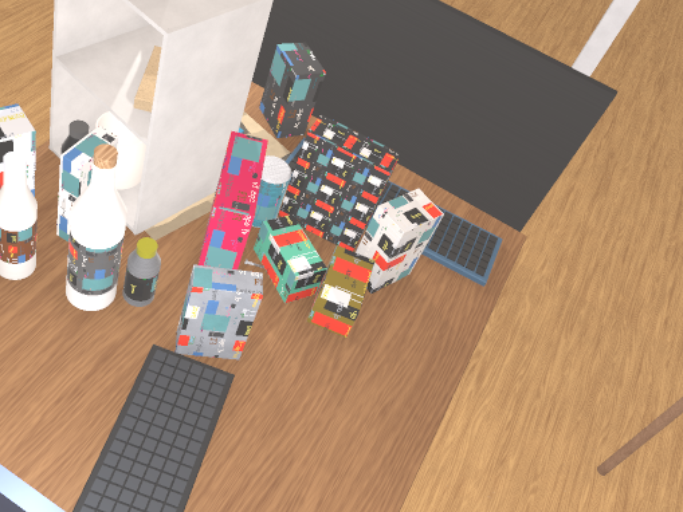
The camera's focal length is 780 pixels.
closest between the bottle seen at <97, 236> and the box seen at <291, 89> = bottle
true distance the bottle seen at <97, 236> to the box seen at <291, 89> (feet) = 2
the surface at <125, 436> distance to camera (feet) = 3
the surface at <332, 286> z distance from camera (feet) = 4
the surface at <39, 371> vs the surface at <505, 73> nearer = surface at <39, 371>
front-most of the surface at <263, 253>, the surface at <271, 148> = surface at <263, 253>
